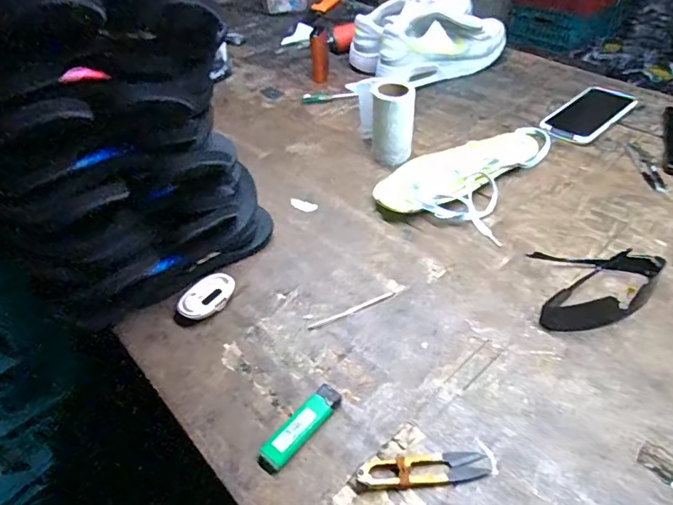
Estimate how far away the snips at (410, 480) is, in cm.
39.2
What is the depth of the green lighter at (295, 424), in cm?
42.5
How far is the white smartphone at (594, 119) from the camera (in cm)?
75.2
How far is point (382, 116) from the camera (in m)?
0.675
